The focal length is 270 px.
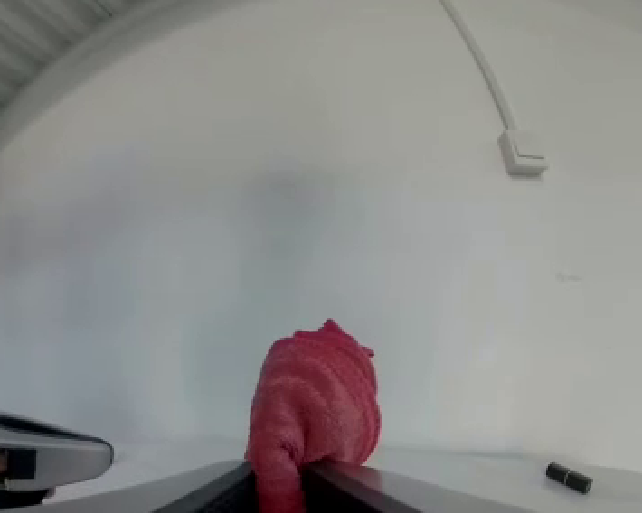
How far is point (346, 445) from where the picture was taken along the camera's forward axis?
8.7 centimetres

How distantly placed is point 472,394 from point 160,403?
68.3cm

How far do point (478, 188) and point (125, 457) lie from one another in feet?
2.887

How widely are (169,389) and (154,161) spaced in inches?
22.96

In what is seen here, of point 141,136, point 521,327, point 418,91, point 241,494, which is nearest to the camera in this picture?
point 241,494

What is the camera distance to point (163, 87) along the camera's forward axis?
0.707 m

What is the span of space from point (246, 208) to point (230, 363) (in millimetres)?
333

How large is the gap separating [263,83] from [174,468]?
2.831 ft

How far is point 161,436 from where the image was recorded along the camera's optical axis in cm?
48.8

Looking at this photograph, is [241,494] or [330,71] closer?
[241,494]

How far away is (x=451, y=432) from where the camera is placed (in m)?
0.424

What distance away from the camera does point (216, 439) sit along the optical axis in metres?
0.462

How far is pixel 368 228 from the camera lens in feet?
1.750

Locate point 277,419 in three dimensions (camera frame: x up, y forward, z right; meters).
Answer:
(-0.058, 0.085, -0.015)

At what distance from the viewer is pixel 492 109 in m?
0.553

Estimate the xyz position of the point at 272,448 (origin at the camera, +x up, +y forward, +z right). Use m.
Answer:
(-0.065, 0.077, -0.016)

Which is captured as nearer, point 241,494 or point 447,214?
point 241,494

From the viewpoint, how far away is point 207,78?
0.682 m

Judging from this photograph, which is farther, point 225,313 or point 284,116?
point 284,116

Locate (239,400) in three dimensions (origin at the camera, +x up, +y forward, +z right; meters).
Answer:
(-0.293, 0.493, -0.168)

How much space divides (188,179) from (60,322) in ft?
1.955

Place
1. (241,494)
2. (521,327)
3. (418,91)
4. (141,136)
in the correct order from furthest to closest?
(141,136)
(418,91)
(521,327)
(241,494)

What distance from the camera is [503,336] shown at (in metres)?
0.454
